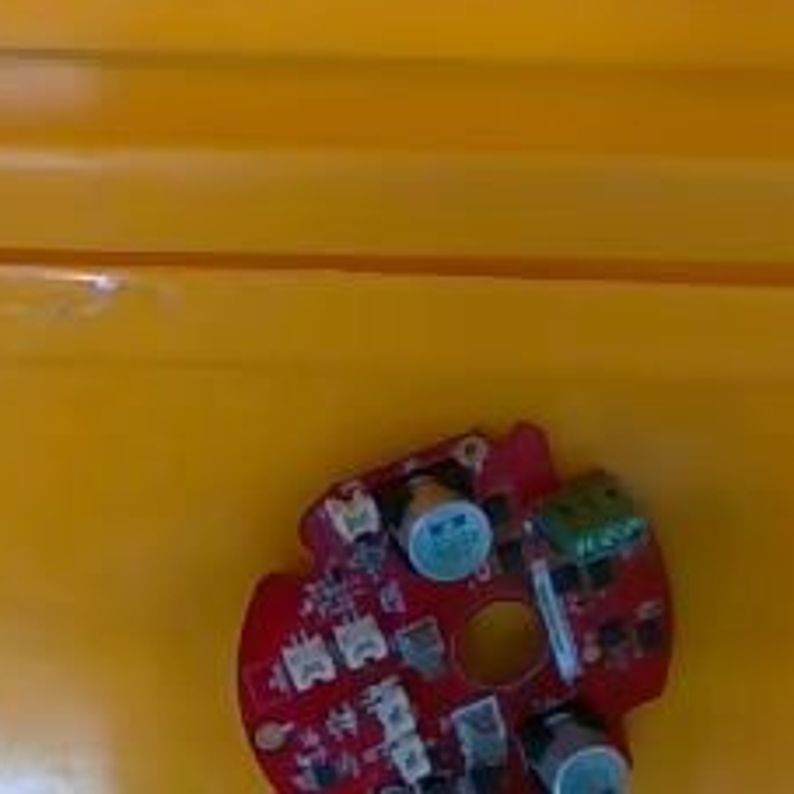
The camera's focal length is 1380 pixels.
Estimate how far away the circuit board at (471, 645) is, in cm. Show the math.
Real size: about 9.1 cm
Edges: (251, 750), (659, 557)
Apparent size = sqrt((659 - 251)^2 + (750 - 557)^2) = 451 px
Distance from the camera = focal length * real size / apparent size = 1380 * 9.1 / 451 = 27.8 cm
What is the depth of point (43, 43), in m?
0.245
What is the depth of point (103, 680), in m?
0.283
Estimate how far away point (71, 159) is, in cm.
18.8
